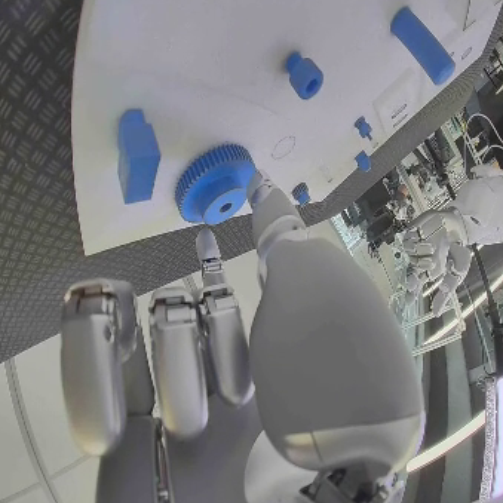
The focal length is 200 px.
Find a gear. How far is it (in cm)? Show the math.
Location: (218, 186)
Endpoints: (177, 205), (254, 166)
Span in pixels = sqrt((254 - 177)^2 + (205 - 166)^2) = 86 px
Physical span ≈ 5.4 cm
Depth = focal length * physical span / span in pixels = 200 * 5.4 / 86 = 12.6 cm
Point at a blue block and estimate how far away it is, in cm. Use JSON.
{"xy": [137, 155], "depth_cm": 5.5}
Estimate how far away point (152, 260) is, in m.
0.20
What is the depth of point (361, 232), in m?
1.98
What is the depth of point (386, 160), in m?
0.44
